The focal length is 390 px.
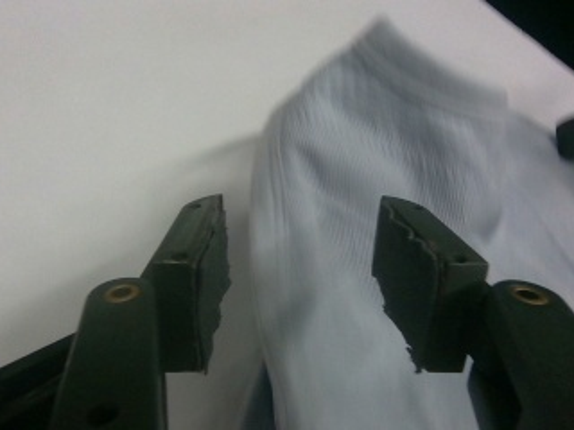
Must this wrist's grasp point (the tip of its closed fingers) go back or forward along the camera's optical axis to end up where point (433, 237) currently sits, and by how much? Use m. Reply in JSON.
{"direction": "back", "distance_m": 0.029}

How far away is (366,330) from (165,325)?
0.111 metres

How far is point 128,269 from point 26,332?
4.2 centimetres

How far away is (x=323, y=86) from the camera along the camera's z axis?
0.630ft

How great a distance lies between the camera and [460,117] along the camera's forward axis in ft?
0.696

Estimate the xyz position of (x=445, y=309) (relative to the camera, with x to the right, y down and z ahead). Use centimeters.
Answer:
(3.0, 1.8, 7.6)

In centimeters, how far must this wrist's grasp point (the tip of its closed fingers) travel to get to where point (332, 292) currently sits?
6.4

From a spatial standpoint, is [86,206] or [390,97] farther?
[390,97]

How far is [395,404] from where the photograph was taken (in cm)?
15.7

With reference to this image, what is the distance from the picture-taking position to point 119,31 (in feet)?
0.764

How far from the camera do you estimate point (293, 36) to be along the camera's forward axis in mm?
288

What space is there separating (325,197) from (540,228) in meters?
0.138

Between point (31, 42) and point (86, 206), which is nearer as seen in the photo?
point (86, 206)

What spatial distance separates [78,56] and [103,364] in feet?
0.698

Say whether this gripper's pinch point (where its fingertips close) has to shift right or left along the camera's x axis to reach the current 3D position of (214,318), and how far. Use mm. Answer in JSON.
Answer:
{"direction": "left", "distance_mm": 20}

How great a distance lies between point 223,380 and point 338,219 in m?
0.087

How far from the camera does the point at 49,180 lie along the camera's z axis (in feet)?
0.555

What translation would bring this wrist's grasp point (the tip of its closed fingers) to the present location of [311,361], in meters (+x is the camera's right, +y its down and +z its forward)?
(0.006, 0.048, 0.035)

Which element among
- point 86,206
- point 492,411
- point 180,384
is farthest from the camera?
point 86,206

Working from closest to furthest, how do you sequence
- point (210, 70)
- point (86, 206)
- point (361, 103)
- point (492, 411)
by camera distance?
point (492, 411) → point (86, 206) → point (361, 103) → point (210, 70)

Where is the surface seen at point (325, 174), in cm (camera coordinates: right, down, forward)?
(1.8, -1.9, 18.8)

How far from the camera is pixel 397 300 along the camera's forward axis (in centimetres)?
9.3

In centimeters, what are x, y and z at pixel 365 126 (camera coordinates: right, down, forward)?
(3.9, -4.5, 19.9)

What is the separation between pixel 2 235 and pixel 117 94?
3.79 inches

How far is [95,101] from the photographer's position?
7.87 inches

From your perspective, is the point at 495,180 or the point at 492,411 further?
the point at 495,180

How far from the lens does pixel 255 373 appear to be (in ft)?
0.513
